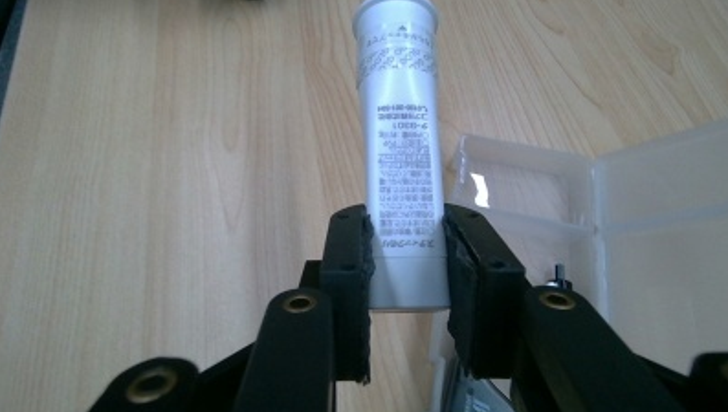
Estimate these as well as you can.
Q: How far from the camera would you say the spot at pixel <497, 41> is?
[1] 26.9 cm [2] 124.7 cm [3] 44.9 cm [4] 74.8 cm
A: [1]
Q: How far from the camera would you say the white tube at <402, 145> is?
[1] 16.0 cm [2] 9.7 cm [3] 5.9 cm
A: [2]
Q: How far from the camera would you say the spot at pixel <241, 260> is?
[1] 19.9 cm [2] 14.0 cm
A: [1]
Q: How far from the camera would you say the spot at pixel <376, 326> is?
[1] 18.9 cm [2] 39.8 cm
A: [1]
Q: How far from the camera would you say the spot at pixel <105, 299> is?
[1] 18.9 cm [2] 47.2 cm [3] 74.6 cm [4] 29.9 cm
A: [1]
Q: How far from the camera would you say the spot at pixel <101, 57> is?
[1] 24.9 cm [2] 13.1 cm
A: [1]
